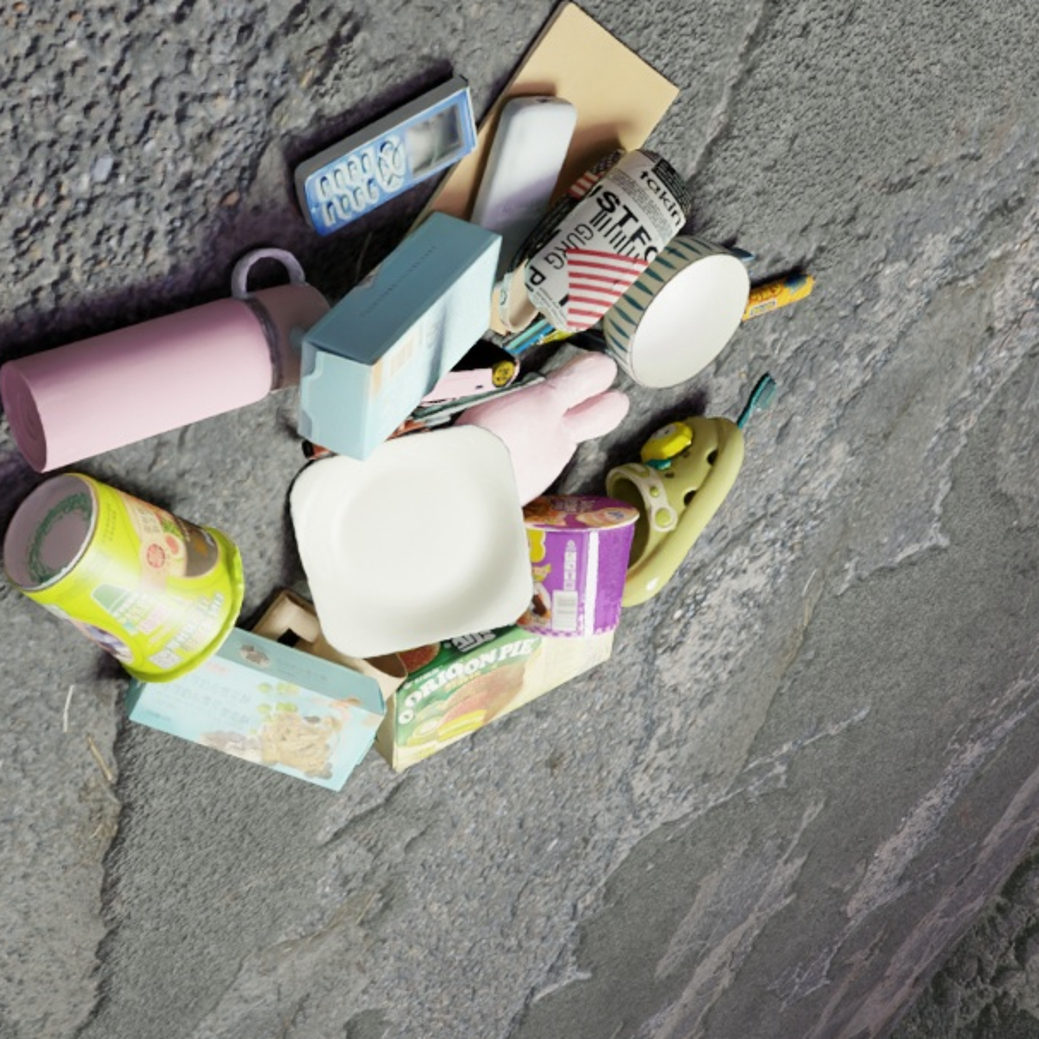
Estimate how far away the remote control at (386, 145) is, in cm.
95.2
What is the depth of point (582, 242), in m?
1.014
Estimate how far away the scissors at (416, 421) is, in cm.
101.9
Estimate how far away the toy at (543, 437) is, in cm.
119.2
